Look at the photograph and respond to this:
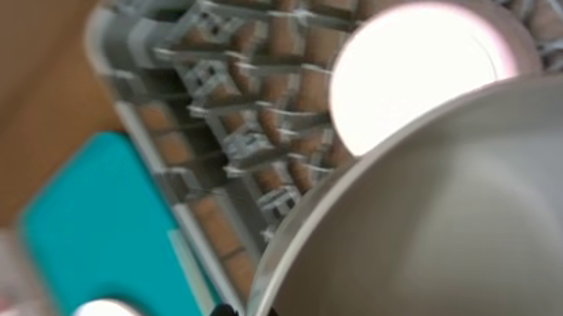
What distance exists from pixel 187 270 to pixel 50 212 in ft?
0.835

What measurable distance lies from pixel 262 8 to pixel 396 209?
288 mm

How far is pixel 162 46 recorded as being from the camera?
0.403 meters

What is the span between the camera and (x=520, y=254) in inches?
5.45

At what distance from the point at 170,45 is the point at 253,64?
8.4cm

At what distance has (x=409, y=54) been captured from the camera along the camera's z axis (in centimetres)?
24.0

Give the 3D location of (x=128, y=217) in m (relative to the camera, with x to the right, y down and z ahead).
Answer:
(-0.184, 0.072, 0.513)

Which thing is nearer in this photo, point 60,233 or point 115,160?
point 115,160

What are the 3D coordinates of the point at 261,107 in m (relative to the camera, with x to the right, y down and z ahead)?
(-0.019, -0.045, 0.396)

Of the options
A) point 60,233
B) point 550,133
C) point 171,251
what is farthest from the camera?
point 60,233

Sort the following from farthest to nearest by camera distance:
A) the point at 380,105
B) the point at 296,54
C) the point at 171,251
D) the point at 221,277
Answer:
1. the point at 171,251
2. the point at 296,54
3. the point at 221,277
4. the point at 380,105

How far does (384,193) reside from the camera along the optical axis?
131 mm

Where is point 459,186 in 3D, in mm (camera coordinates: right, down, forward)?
(53, 9, 136)

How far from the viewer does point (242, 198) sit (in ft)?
1.281

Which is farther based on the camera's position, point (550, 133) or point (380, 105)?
point (380, 105)

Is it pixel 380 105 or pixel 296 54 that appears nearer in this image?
pixel 380 105

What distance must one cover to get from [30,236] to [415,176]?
2.149 feet

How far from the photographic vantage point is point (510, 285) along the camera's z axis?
140 millimetres

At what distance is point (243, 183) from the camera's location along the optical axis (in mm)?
401

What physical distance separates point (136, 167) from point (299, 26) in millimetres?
249

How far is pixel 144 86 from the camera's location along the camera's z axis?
382mm

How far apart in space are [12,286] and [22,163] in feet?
0.664

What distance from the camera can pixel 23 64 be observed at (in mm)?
539
